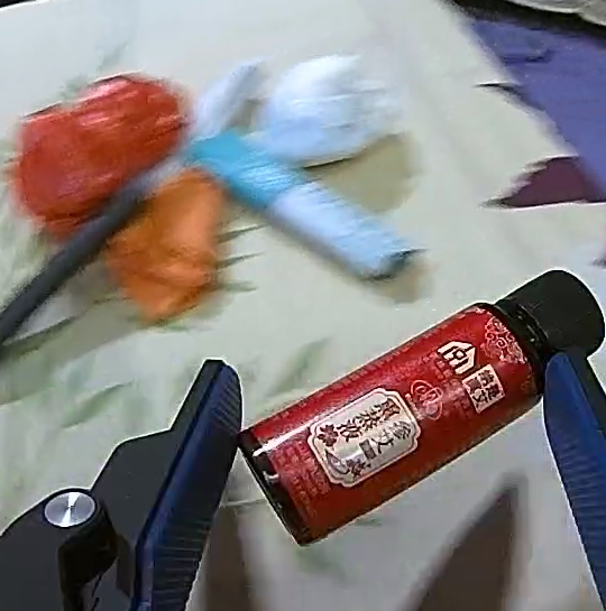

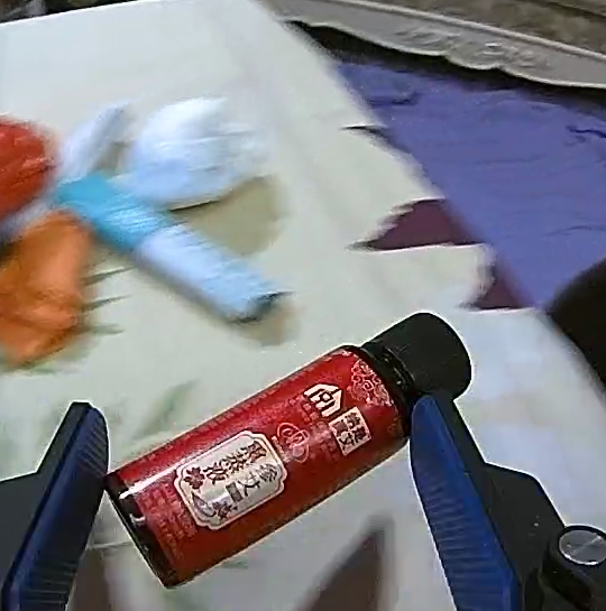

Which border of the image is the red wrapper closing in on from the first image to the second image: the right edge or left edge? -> left edge
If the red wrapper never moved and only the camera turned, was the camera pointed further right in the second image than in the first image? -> yes
